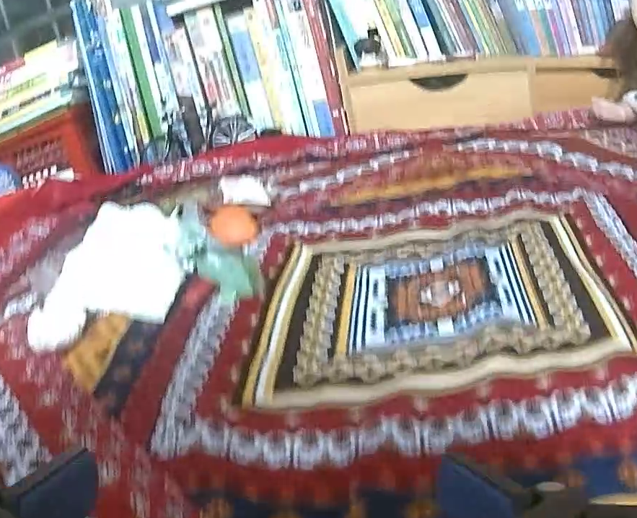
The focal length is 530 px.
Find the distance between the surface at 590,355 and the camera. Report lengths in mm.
257mm or so.
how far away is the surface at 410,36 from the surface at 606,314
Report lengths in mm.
544mm
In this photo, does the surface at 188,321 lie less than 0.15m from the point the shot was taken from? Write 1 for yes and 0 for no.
0
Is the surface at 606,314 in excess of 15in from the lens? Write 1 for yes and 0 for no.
0
